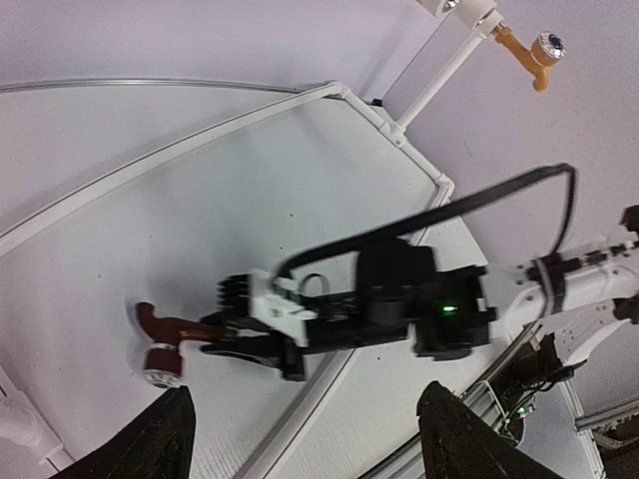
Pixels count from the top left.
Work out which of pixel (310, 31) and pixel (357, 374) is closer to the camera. pixel (357, 374)
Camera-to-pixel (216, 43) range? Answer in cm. 59.2
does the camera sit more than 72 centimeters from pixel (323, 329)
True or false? false
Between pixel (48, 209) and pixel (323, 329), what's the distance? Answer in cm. 35.7
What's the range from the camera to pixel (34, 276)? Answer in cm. 29.5
